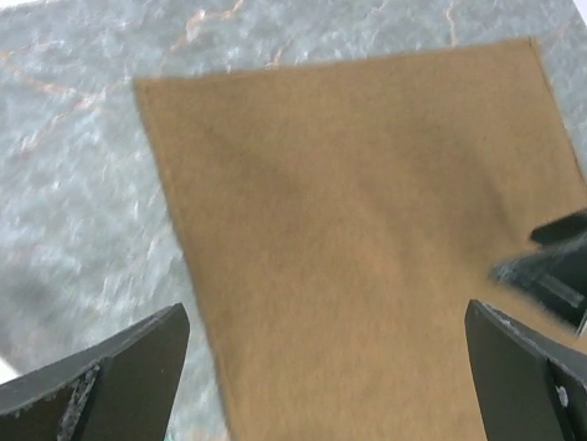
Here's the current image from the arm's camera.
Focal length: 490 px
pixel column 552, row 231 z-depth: 15 inches
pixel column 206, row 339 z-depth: 16 inches
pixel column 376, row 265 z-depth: 18 inches
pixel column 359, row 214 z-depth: 19 inches
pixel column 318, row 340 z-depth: 17 inches
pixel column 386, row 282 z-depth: 18 inches
